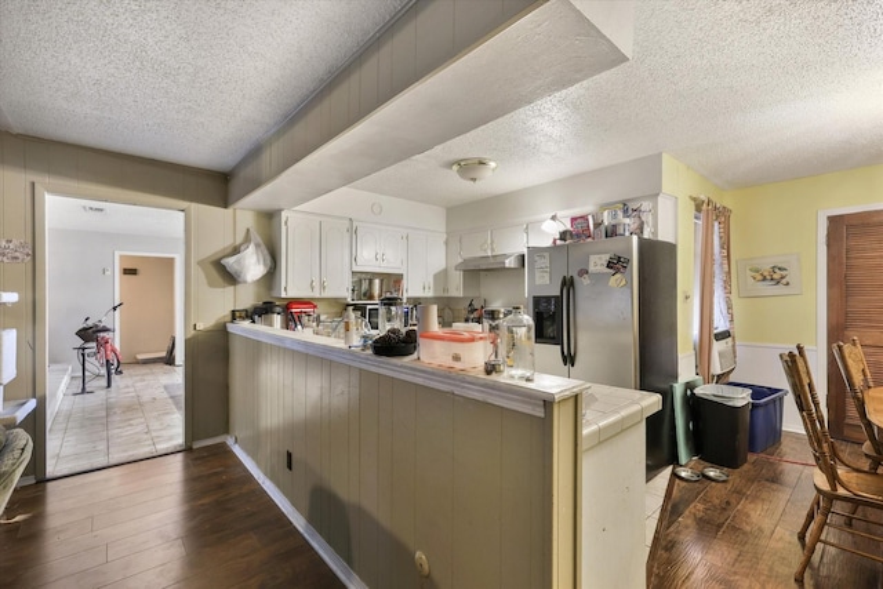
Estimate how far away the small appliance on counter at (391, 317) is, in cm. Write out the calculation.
Opposite edges: (384, 296), (384, 333)
True size ≈ 19.6 cm
Apparent size = 333 − 296 = 37 px
Focal length ≈ 390 px
Distance = focal length × true size ÷ apparent size = 390 × 19.6 ÷ 37 = 206.6 cm
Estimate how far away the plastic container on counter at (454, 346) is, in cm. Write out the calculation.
Opposite edges: (418, 346), (489, 352)
True size ≈ 24.3 cm
Apparent size = √((489 − 418)² + (352 − 346)²) = 71 px
Distance = focal length × true size ÷ apparent size = 390 × 24.3 ÷ 71 = 133.5 cm
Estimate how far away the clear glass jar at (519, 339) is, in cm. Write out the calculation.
Opposite edges: (517, 306), (518, 378)
True size ≈ 24.0 cm
Apparent size = √((518 − 517)² + (378 − 306)²) = 72 px
Distance = focal length × true size ÷ apparent size = 390 × 24.0 ÷ 72 = 130.0 cm
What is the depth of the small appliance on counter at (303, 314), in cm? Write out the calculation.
Opposite edges: (286, 315), (316, 315)
True size ≈ 28.2 cm
Apparent size = 316 − 286 = 30 px
Distance = focal length × true size ÷ apparent size = 390 × 28.2 ÷ 30 = 366.6 cm
